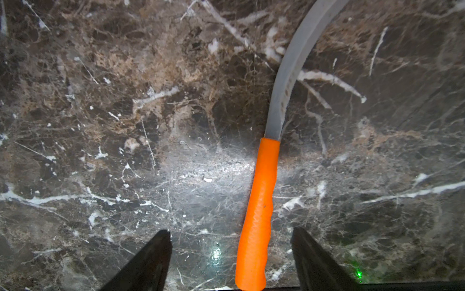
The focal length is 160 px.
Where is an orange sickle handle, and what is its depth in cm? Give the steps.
Location: (252, 252)
Edge pixels: (246, 213), (271, 215)
Size in the image = sqrt((271 - 246)^2 + (215 - 213)^2) = 25 px
Real size: about 2.2 cm
Distance = focal length * real size / size in the image = 160 * 2.2 / 25 = 14.1 cm
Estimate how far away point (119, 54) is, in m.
0.128
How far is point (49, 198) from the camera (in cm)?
18.2
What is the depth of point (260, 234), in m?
0.146
